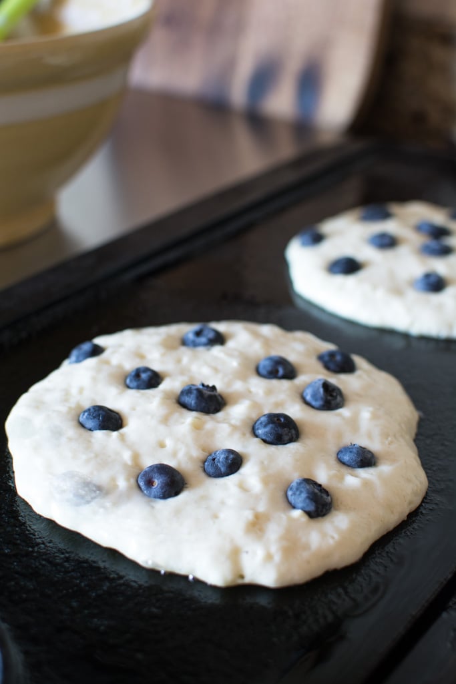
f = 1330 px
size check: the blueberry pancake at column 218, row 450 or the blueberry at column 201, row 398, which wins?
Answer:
blueberry pancake
